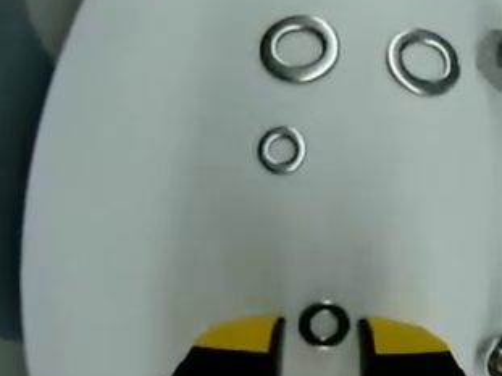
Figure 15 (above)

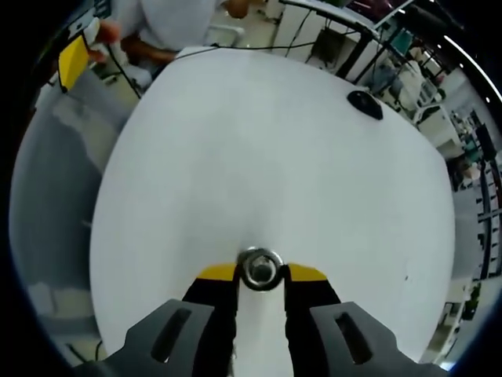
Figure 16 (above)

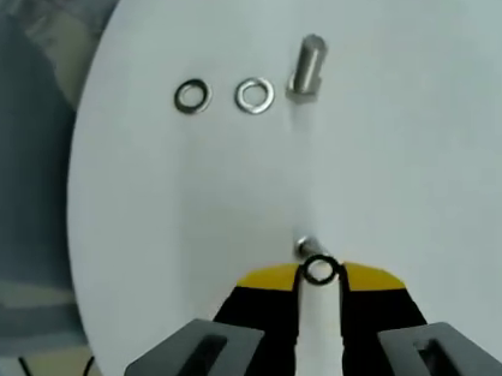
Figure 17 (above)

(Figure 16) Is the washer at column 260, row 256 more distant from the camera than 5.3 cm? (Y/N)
Y

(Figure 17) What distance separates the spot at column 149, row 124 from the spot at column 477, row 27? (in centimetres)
about 48.9 cm

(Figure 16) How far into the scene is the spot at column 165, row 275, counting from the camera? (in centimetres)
about 16.2 cm

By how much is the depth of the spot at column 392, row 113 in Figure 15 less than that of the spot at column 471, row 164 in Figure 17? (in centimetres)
6.4 cm

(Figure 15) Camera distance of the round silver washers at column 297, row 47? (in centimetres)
about 14.4 cm

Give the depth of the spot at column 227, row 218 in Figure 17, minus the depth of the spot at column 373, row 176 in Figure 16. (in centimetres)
-4.3 cm

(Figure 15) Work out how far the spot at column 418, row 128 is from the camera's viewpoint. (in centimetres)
about 12.8 cm

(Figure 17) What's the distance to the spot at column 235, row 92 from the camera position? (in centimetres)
about 21.9 cm

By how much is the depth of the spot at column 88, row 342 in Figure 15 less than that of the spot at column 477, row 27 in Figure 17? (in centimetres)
8.3 cm

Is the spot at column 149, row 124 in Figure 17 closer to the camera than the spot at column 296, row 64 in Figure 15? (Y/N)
N

